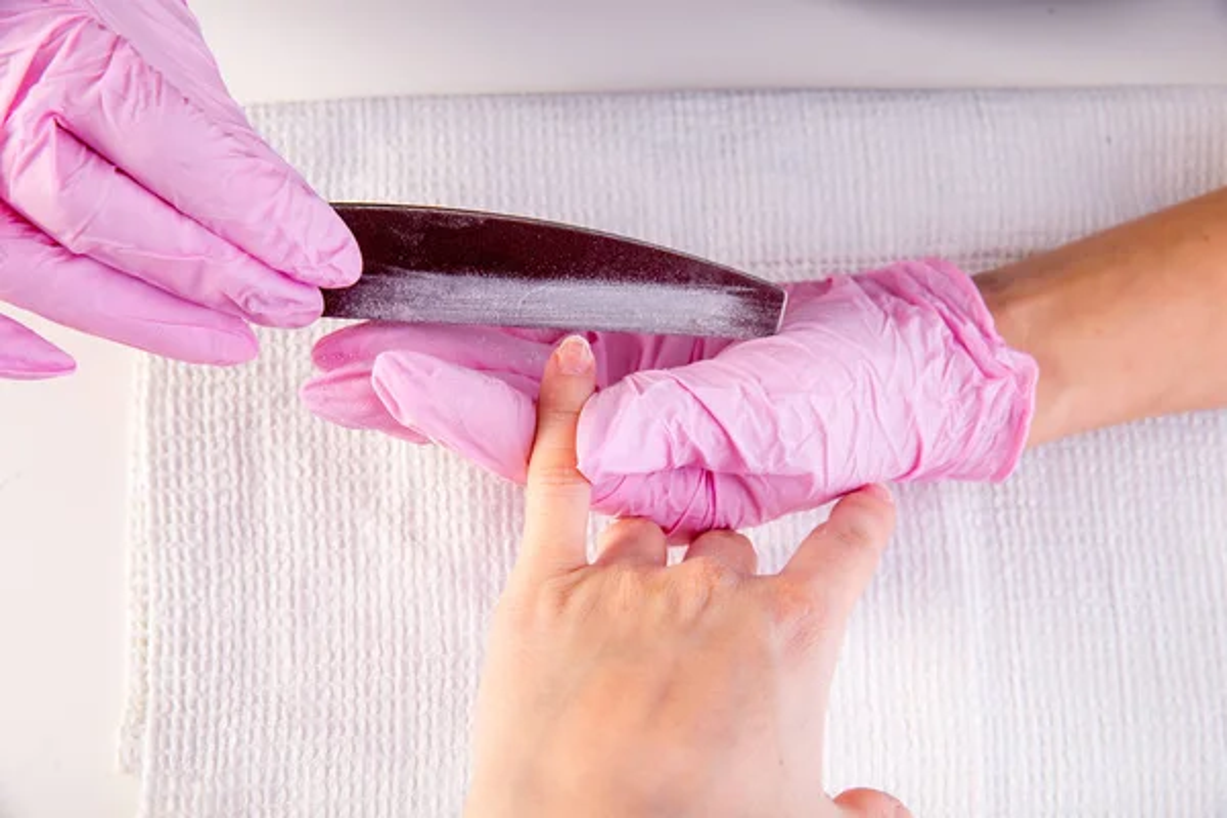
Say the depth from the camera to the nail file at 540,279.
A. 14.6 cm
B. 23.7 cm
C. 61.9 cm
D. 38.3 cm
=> D.
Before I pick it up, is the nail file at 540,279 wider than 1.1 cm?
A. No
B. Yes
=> B.
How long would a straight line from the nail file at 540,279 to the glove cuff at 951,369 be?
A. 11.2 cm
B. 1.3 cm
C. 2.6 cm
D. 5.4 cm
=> A.
